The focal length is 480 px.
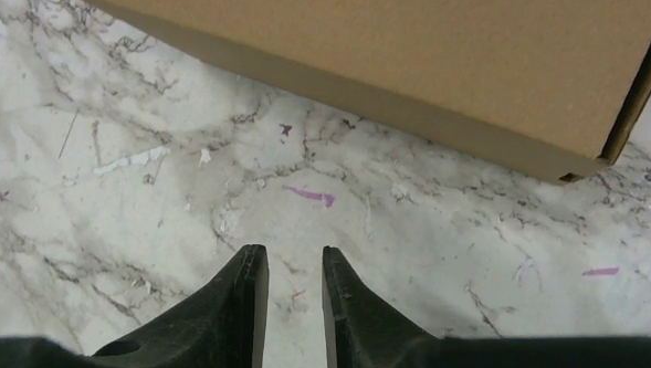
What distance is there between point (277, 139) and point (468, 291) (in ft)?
0.360

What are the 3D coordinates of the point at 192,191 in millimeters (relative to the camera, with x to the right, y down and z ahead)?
(-69, 4, 246)

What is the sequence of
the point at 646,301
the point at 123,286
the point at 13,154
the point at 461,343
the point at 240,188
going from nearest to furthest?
the point at 461,343 < the point at 646,301 < the point at 240,188 < the point at 123,286 < the point at 13,154

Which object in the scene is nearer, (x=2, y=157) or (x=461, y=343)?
(x=461, y=343)

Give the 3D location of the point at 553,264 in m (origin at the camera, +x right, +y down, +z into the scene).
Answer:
(0.089, 0.032, 0.188)

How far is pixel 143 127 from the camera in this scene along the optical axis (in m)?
0.259

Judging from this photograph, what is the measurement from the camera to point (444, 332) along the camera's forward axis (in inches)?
7.87

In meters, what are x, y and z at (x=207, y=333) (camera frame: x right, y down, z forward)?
(-0.020, 0.025, 0.079)

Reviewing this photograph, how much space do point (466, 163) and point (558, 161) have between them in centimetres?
7.4

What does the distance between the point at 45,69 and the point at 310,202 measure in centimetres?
19.1

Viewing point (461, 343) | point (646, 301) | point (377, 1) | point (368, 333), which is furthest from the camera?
point (646, 301)

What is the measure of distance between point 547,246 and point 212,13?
0.149m

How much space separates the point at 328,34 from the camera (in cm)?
12.5

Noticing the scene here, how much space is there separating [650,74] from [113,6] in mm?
151

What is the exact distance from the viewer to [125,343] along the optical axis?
7.5 cm

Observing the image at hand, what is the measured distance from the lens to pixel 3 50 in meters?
0.300

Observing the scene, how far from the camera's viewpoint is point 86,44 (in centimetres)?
27.6

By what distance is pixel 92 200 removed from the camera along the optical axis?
10.56 inches

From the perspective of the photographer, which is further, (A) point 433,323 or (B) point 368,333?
(A) point 433,323

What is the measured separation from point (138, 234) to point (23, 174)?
97 mm

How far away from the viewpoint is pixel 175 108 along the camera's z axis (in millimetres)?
252

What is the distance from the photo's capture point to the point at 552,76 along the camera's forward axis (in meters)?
0.108

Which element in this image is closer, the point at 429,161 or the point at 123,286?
the point at 429,161
